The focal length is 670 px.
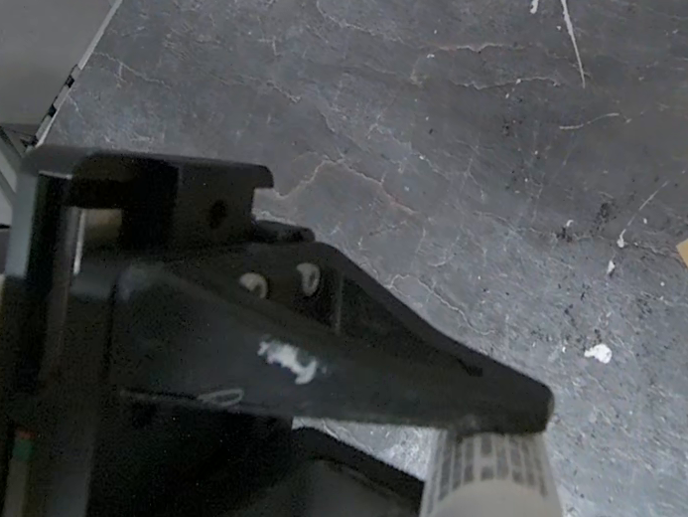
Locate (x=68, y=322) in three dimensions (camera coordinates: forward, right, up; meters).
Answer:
(0.140, -0.048, -0.010)

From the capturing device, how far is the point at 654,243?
0.961ft

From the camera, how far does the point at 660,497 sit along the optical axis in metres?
0.28

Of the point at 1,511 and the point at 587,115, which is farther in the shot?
the point at 587,115

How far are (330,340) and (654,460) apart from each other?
0.22 metres

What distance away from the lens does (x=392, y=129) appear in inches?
15.73

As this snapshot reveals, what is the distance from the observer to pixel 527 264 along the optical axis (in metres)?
0.33

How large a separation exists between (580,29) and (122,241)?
269 mm

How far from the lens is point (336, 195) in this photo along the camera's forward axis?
0.42 m

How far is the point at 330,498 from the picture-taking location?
0.18m

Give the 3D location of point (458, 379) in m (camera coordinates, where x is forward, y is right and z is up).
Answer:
(0.126, 0.022, -0.021)

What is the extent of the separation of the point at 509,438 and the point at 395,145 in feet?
0.96

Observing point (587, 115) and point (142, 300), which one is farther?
point (587, 115)

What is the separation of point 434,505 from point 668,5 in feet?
0.95

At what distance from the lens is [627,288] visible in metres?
0.30

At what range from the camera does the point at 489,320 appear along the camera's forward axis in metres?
0.34

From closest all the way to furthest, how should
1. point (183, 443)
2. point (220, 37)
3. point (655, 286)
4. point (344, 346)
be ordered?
point (344, 346)
point (183, 443)
point (655, 286)
point (220, 37)

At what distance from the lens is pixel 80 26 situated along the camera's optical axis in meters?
0.68

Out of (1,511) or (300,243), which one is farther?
(300,243)

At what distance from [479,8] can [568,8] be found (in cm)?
5.7

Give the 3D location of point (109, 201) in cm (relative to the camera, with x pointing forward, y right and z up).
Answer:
(14.8, -4.4, 1.2)

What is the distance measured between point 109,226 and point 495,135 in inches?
9.78

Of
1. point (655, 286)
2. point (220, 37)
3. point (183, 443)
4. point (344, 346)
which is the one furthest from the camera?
point (220, 37)
